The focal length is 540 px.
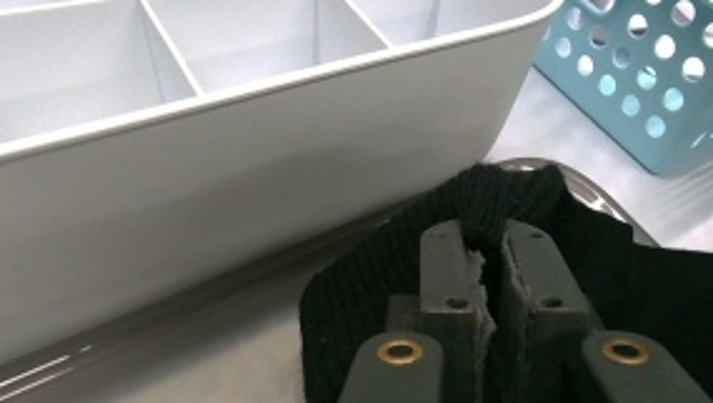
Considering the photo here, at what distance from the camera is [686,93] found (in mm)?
206

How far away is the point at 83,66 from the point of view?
18.7cm

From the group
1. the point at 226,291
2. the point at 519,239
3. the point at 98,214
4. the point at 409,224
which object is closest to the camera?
the point at 519,239

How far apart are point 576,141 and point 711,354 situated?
0.380 ft

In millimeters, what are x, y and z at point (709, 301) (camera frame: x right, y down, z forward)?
(124, 35, 175)

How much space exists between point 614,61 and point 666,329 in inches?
4.86

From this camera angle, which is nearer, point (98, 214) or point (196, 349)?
point (98, 214)

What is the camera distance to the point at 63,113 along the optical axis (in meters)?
0.195

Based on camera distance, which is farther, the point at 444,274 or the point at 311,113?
the point at 311,113

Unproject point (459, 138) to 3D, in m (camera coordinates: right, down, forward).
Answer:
(0.037, -0.022, 0.191)

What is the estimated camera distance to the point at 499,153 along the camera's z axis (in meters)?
0.234

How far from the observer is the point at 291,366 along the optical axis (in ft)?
0.540

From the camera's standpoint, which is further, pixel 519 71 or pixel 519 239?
pixel 519 71

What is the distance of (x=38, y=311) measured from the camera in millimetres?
145

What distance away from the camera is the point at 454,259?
3.63 inches

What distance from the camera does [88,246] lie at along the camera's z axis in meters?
0.136

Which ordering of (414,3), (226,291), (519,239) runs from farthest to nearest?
(414,3), (226,291), (519,239)

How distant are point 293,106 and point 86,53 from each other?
0.289 feet

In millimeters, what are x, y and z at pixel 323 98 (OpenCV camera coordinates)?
(-7, -25, 138)

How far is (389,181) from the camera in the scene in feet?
0.613

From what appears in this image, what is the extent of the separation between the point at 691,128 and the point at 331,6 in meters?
0.153

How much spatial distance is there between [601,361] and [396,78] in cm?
10.1
